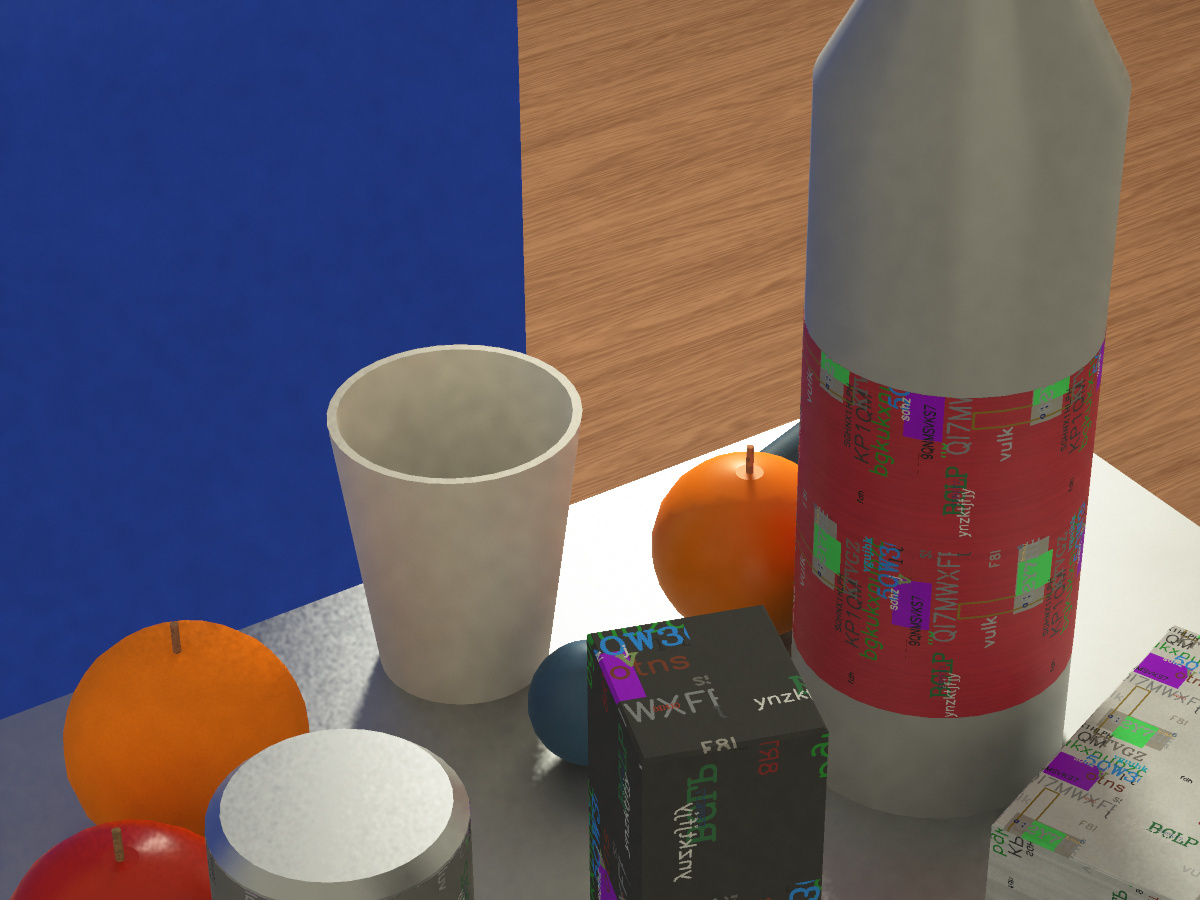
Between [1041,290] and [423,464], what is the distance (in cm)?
25.0

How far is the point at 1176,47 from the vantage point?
335.1 centimetres

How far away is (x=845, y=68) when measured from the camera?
0.78m

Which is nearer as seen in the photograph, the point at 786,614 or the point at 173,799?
the point at 173,799

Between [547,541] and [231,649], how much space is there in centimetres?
11.2

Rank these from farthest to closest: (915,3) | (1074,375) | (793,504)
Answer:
(793,504), (1074,375), (915,3)

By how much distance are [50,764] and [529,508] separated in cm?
17.5

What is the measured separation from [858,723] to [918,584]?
0.06m

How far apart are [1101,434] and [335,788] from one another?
2.03 metres

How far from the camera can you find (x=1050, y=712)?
2.912 feet

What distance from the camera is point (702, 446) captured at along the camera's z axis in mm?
2662

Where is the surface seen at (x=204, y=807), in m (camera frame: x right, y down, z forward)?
(-0.116, 0.105, 0.839)

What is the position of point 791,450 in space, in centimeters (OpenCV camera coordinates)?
(6.9, 0.0, 103.1)

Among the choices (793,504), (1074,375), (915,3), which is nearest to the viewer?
(915,3)

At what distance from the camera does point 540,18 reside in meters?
3.43

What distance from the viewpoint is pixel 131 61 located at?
125.0cm

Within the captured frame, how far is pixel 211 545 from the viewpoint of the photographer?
1.40m

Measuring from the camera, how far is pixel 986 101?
0.76 m

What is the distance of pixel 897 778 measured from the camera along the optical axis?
883 mm

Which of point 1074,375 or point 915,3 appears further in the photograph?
point 1074,375

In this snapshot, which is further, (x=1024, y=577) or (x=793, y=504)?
(x=793, y=504)

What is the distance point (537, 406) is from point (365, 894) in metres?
0.28

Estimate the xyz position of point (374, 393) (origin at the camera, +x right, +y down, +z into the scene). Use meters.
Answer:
(-0.073, -0.018, 0.933)
